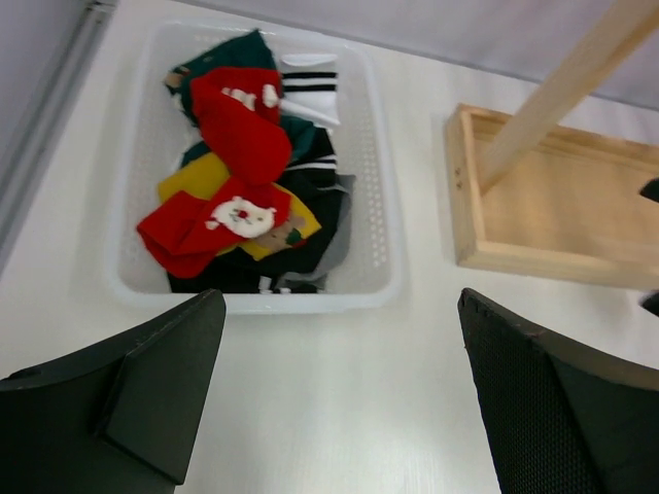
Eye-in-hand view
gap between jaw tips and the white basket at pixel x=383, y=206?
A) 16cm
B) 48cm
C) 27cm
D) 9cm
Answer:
C) 27cm
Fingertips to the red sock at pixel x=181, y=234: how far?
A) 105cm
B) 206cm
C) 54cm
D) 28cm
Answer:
D) 28cm
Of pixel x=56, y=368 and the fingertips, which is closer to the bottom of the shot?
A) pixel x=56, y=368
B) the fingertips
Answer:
A) pixel x=56, y=368
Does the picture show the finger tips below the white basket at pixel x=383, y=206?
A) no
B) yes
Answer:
B) yes
